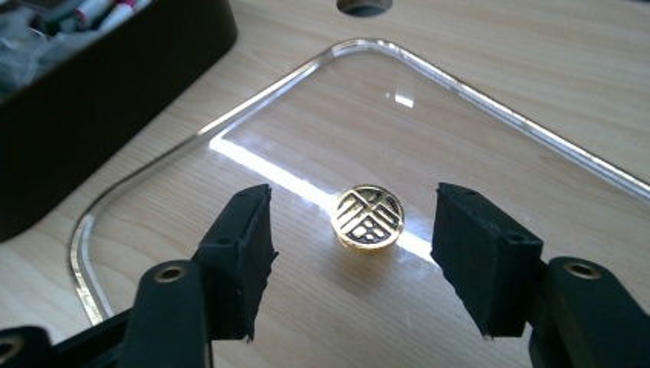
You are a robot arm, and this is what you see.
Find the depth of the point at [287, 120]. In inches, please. approx. 8.9 inches
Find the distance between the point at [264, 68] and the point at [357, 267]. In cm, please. approx. 17.1 centimetres
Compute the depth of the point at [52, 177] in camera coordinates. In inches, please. approx. 7.5 inches
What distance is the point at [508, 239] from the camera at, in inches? approx. 2.7 inches
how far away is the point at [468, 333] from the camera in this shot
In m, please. approx. 0.147 metres
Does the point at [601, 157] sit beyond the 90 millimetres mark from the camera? yep
